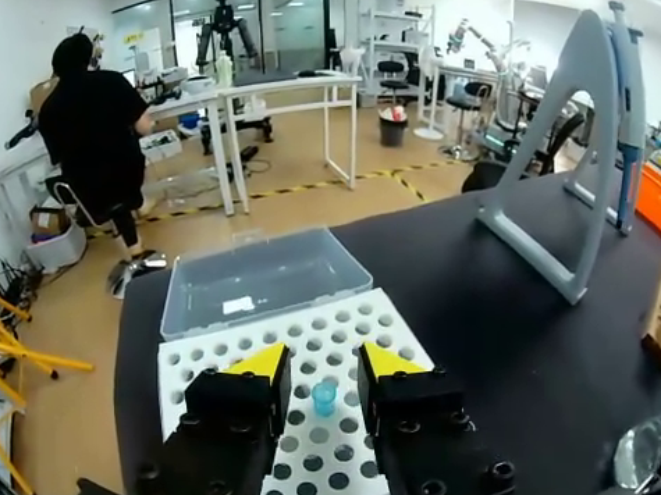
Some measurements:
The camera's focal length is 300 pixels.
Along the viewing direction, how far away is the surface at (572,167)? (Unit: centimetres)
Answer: 250 cm
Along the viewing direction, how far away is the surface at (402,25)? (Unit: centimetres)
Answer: 364 cm
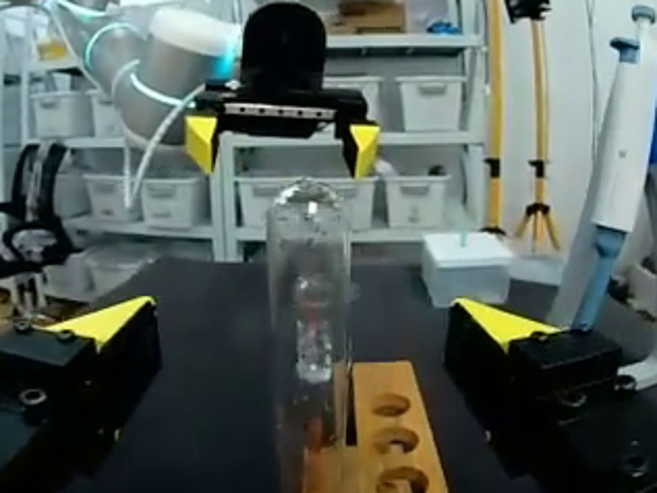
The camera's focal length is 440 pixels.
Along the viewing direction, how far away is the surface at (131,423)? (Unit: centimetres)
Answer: 31 cm
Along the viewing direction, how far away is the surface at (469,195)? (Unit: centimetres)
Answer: 218 cm
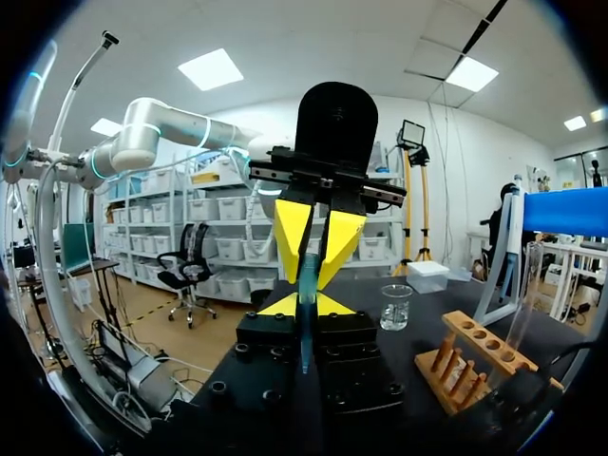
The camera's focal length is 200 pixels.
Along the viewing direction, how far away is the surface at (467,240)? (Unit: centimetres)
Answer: 213 cm
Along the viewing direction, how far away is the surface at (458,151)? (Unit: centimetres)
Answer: 214 cm
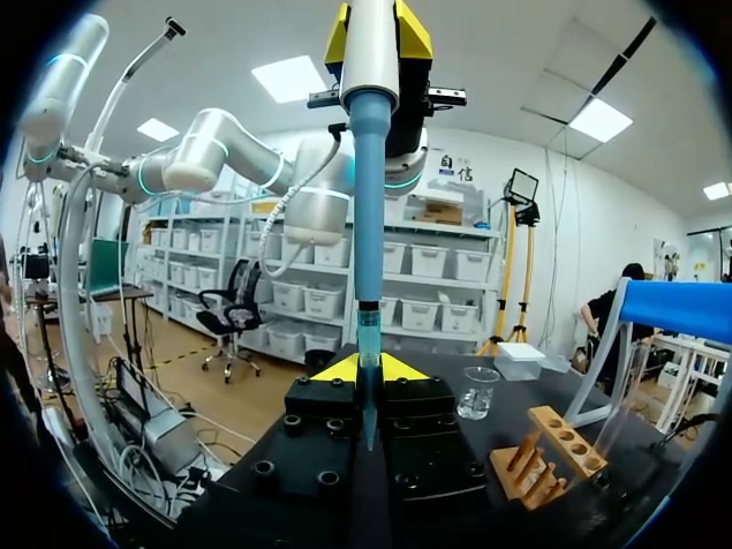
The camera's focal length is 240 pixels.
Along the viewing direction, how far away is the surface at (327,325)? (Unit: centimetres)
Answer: 231 cm
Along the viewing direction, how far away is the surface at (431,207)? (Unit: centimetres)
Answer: 206 cm
